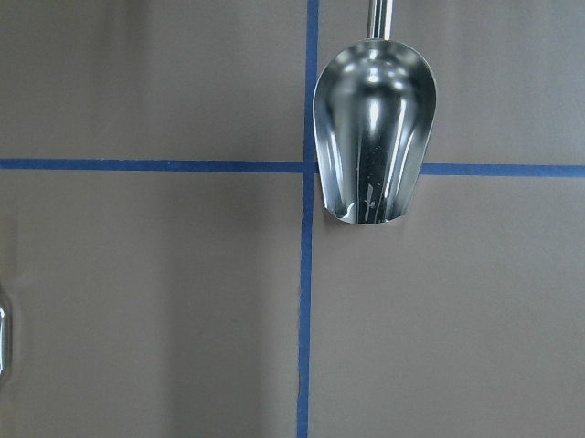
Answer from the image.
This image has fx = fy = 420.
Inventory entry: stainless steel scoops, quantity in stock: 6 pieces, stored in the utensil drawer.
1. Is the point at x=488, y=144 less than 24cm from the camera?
no
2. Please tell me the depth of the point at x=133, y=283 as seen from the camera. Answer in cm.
38.3
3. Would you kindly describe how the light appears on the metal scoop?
The light makes bright, shiny reflections on the scoop's metal surface.
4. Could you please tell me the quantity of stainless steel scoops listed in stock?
6 pieces
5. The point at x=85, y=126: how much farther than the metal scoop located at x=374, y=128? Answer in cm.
5.1
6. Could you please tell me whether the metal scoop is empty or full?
It is empty.
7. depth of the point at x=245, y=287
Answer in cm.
37.7
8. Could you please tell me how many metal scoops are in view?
There is one metal scoop in view.
